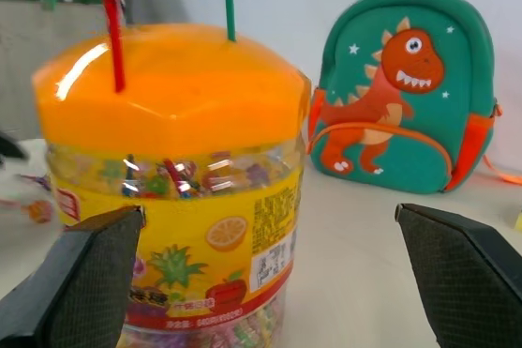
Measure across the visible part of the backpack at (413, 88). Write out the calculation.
True size ≈ 23.7 cm
Edge pixels: (322, 70), (497, 105)
Size in pixels = sqrt((497 - 322)^2 + (105 - 70)^2) = 178 px
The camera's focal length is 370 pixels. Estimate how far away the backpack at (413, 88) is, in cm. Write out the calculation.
Distance = focal length * true size / size in pixels = 370 * 23.7 / 178 = 49.3 cm
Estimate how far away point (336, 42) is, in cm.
51.7
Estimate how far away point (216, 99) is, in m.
0.140
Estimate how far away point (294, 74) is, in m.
0.178
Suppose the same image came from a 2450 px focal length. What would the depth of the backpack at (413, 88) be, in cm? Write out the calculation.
Distance = focal length * true size / size in pixels = 2450 * 23.7 / 178 = 326.2 cm
